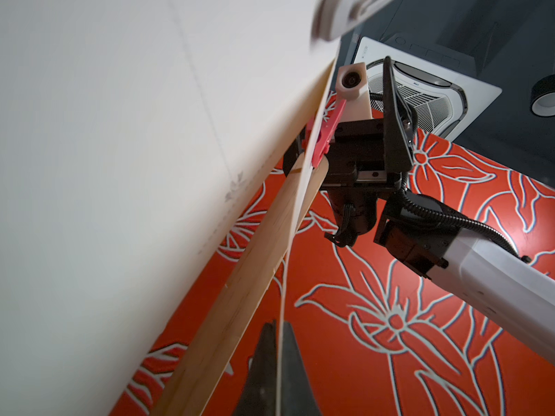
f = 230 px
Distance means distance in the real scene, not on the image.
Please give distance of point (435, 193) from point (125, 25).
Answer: 0.675 metres
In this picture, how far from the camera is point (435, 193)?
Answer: 0.572 metres
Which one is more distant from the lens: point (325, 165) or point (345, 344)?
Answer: point (345, 344)
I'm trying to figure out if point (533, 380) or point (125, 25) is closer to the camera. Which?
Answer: point (125, 25)
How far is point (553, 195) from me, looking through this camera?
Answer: 0.582 metres
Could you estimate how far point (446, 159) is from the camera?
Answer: 0.607 metres
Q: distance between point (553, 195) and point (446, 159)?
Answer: 0.267 metres
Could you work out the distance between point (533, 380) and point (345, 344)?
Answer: 0.349 metres
